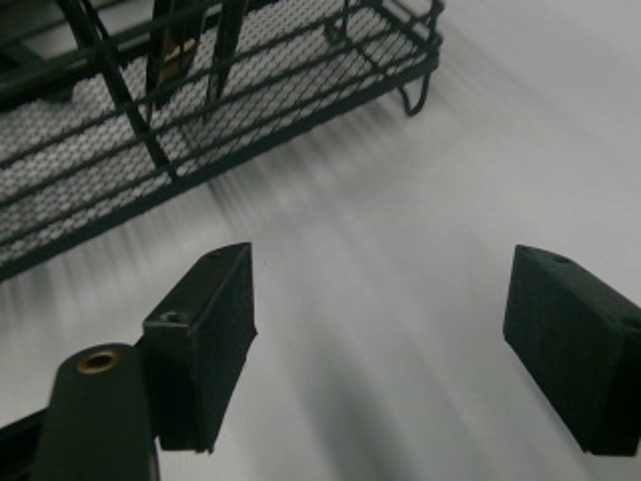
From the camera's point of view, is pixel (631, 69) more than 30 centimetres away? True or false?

False

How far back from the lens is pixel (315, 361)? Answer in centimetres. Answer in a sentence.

The depth of pixel (315, 361) is 14.1 centimetres.

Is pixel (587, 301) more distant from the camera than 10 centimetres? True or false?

False

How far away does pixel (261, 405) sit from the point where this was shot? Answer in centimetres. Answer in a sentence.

From the viewpoint of this photo, pixel (261, 405) is 13.6 centimetres away.

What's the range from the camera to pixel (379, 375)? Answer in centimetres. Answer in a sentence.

From where the picture was taken, pixel (379, 375) is about 13.6 centimetres away.

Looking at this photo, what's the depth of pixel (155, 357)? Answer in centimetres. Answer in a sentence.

Seen from the camera, pixel (155, 357) lies at a depth of 6.8 centimetres.

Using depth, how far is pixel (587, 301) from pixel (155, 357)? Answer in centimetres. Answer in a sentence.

Measured in 3D, the distance from pixel (587, 301) to pixel (155, 357) is 7.0 centimetres.

